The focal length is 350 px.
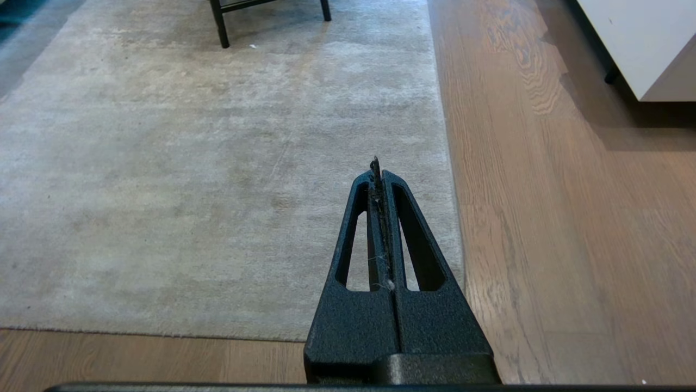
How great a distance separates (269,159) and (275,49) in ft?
1.688

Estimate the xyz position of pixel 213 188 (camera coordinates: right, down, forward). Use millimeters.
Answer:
(-352, -38, 925)

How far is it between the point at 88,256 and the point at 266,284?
444 mm

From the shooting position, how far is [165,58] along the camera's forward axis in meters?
1.245

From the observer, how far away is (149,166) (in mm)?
974

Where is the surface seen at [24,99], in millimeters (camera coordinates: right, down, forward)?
(-1064, -340, 1149)

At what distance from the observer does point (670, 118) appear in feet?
3.314

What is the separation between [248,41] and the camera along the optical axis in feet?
4.205

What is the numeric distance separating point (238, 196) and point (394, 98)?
555 mm

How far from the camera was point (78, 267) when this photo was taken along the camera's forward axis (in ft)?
2.678

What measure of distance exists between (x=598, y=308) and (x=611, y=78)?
781mm

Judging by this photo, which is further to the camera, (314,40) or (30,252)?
(314,40)

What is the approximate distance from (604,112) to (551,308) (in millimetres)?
668

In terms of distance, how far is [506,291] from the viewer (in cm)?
74.8

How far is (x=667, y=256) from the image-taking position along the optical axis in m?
0.774

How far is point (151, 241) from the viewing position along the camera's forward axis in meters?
0.846

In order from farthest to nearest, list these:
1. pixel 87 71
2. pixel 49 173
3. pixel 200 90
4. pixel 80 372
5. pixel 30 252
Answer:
pixel 87 71 > pixel 200 90 > pixel 49 173 > pixel 30 252 > pixel 80 372

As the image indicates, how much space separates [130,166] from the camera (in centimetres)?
97.6

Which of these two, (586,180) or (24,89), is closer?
(586,180)

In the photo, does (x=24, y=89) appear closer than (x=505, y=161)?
No

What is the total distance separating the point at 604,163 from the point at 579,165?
0.068m

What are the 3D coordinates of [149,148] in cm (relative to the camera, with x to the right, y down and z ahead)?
(-57.1, -15.6, 100.9)

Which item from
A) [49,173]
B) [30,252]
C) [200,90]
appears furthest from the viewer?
[200,90]
